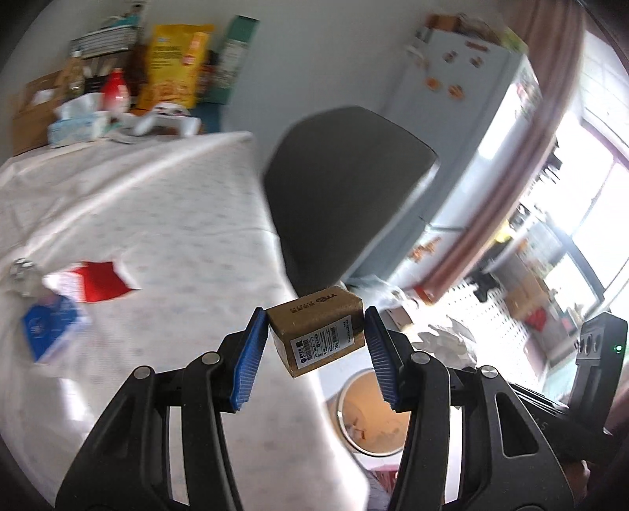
Question: What is the distance between the camera and pixel (477, 395)?
Answer: 0.057 metres

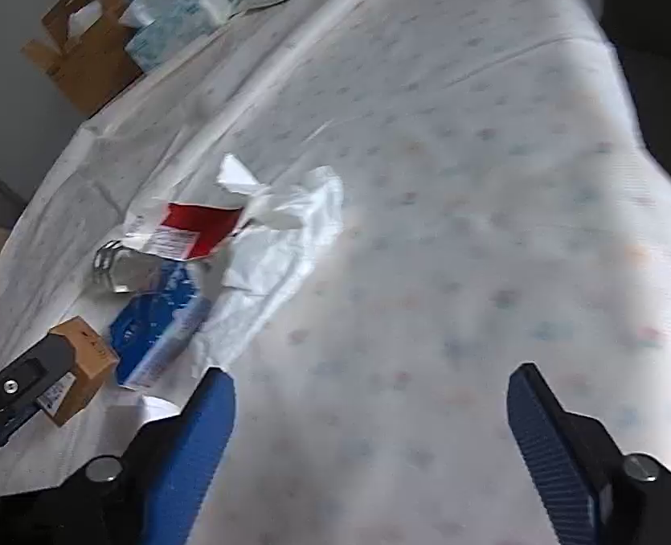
Question: What is the distance between the camera and pixel (39, 11)?
Answer: 1.006 metres

